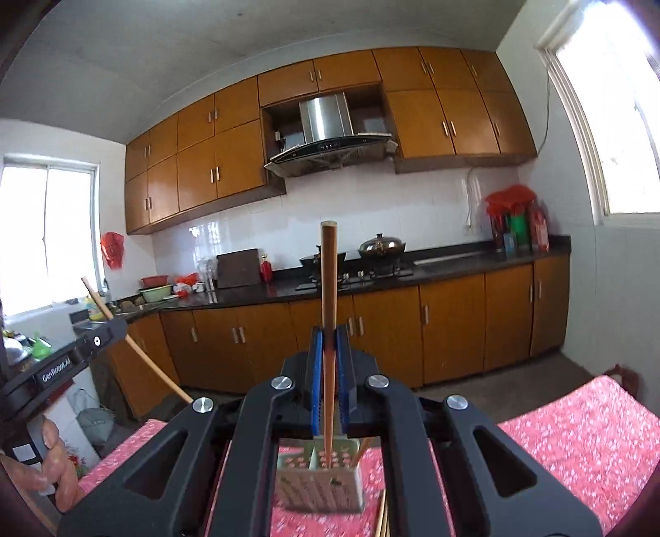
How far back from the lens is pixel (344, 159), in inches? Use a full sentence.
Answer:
From the lens, pixel (344, 159) is about 65.2 inches away.
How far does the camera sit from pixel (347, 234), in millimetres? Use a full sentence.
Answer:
Pixel (347, 234) is at a depth of 1909 millimetres.
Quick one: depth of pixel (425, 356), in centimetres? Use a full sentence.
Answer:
The z-distance from the camera to pixel (425, 356) is 136.7 centimetres.
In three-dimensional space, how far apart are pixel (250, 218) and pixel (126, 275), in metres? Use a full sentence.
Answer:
The estimated distance from pixel (126, 275) to pixel (250, 218) is 1.355 metres.
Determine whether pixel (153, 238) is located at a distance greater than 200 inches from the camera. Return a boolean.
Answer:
false
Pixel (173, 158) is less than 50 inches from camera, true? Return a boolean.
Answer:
false
